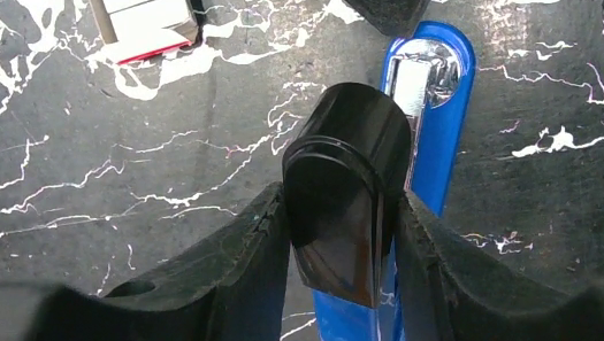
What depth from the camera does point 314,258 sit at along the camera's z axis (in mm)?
141

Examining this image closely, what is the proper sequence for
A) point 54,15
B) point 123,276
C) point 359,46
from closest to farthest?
point 359,46 < point 54,15 < point 123,276

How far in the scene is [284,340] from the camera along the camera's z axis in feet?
0.834

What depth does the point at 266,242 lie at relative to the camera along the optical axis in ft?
0.334

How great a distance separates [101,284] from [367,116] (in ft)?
0.631

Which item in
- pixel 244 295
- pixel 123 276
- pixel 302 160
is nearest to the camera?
pixel 244 295

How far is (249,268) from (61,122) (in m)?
0.192

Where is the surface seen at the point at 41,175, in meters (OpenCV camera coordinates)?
(-0.125, 0.002, 0.253)

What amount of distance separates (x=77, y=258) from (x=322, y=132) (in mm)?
190

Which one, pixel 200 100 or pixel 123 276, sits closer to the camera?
pixel 200 100

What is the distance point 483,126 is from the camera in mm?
210

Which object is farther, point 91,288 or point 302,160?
point 91,288

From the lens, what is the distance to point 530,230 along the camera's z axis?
21.8cm

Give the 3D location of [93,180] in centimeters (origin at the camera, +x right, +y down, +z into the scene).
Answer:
(-9.9, 0.4, 24.9)

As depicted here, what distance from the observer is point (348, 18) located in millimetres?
208

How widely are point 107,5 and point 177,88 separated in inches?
1.80

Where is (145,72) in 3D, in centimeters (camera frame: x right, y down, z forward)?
(-7.0, -4.5, 23.0)

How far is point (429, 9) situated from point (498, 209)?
94mm

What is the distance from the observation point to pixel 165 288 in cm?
7.5

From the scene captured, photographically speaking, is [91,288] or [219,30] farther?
[91,288]

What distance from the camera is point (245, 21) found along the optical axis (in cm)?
21.6

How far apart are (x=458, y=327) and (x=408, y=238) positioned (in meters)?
0.046

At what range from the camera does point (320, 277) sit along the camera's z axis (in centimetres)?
14.5
